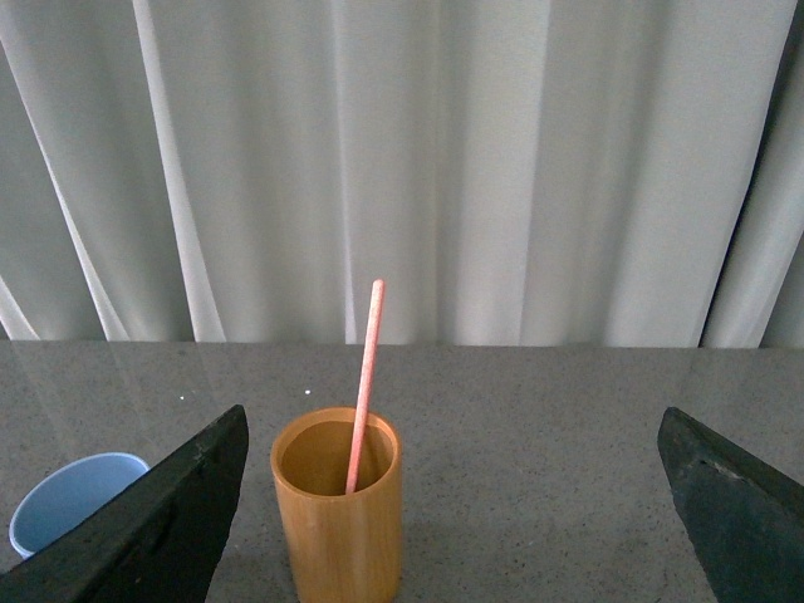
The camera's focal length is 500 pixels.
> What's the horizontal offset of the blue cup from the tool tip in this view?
230 mm left.
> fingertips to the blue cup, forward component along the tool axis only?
Around 158 mm.
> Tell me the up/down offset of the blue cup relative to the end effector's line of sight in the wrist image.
210 mm down.
